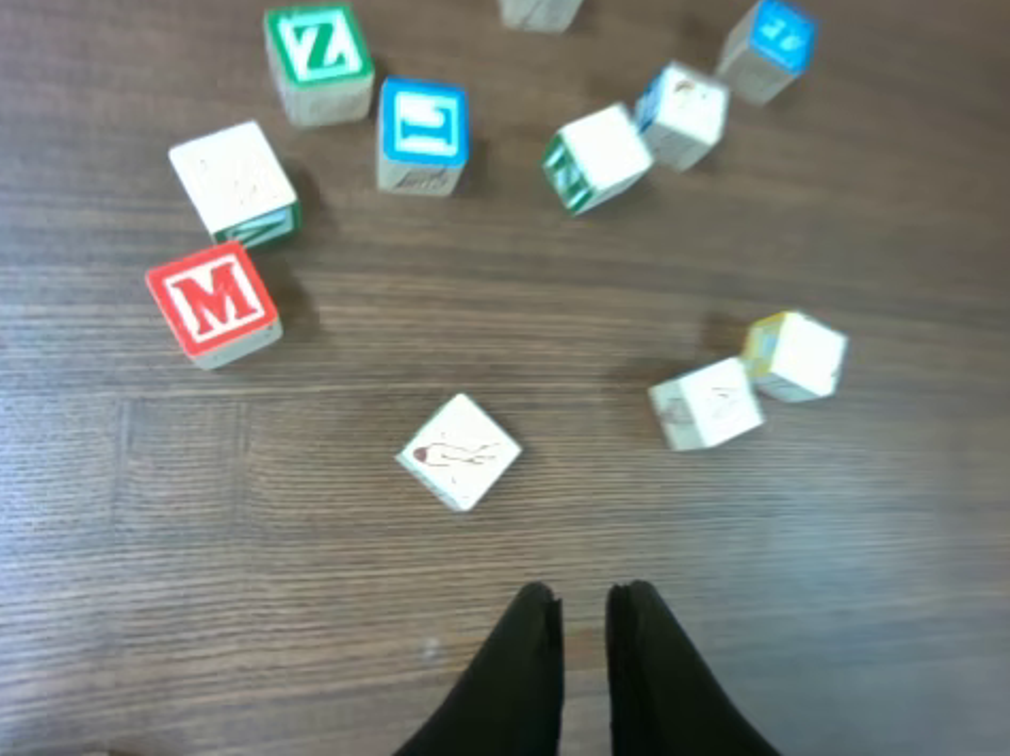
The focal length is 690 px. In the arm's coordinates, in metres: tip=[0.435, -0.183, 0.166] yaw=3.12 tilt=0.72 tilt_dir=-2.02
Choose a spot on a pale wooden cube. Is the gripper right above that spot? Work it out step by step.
Pale wooden cube: at (461, 450)
Going straight down, the gripper lands at: (424, 546)
Gap right in the image ≈ 0.006 m
Gap up in the image ≈ 0.034 m
Image right, in the arm's axes = (cos(yaw), sin(yaw)) = (cos(3.12), sin(3.12)) = (-1.000, 0.022)
Image up, in the arm's axes = (-sin(yaw), cos(yaw)) = (-0.022, -1.000)
Move = gap right * image right + gap up * image up = 0.006 * (-1.000, 0.022) + 0.034 * (-0.022, -1.000) = (-0.007, -0.034) m
New position = tip + move = (0.435, -0.183) + (-0.007, -0.034) = (0.428, -0.217) m
Length of the move = sqrt((-0.007)^2 + (-0.034)^2) = 0.035 m
Lined up (within 0.02 m)? 0.035 >= 0.02, so no
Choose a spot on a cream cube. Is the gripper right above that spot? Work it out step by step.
Cream cube: at (793, 352)
Going straight down, the gripper lands at: (424, 546)
Gap right in the image ≈ 0.145 m
Gap up in the image ≈ 0.081 m
Image right, in the arm's axes = (cos(yaw), sin(yaw)) = (cos(3.12), sin(3.12)) = (-1.000, 0.022)
Image up, in the arm's axes = (-sin(yaw), cos(yaw)) = (-0.022, -1.000)
Move = gap right * image right + gap up * image up = 0.145 * (-1.000, 0.022) + 0.081 * (-0.022, -1.000) = (-0.147, -0.078) m
New position = tip + move = (0.435, -0.183) + (-0.147, -0.078) = (0.288, -0.261) m
Length of the move = sqrt((-0.147)^2 + (-0.078)^2) = 0.166 m
Lined up (within 0.02 m)? 0.166 >= 0.02, so no
